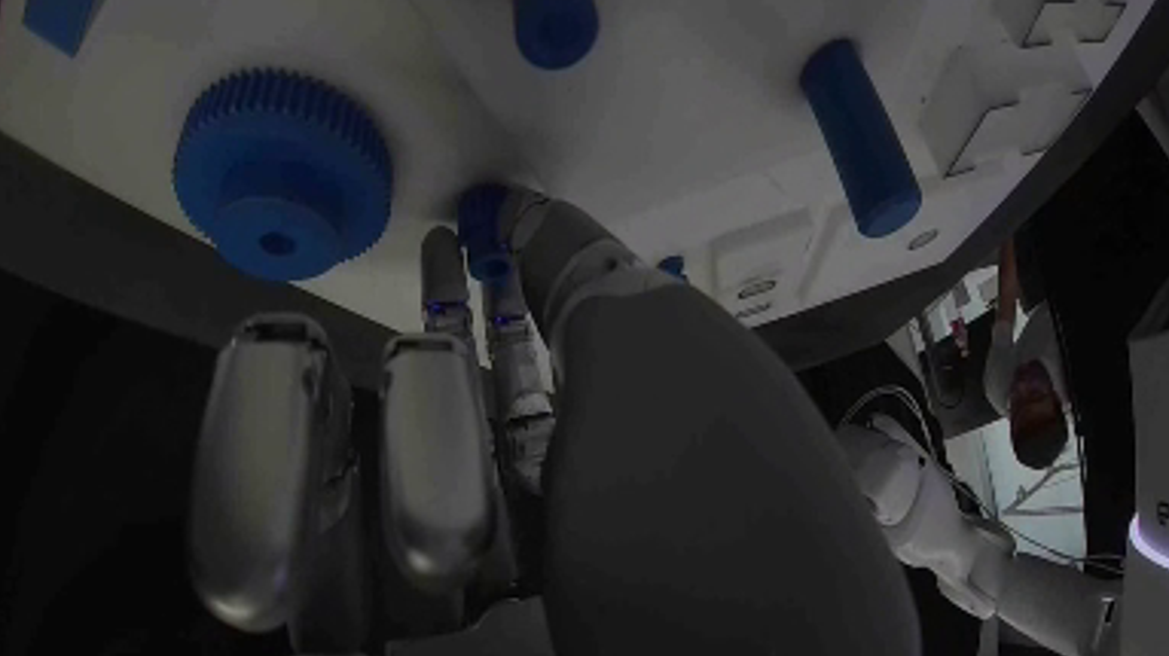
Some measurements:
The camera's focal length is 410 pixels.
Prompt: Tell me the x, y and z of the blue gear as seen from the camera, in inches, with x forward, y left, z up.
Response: [2.9, 2.8, 1.2]

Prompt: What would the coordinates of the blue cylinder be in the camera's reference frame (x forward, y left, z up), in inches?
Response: [3.0, -2.3, 1.5]

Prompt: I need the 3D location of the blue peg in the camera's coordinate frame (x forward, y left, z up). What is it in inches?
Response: [2.0, 0.2, 1.5]

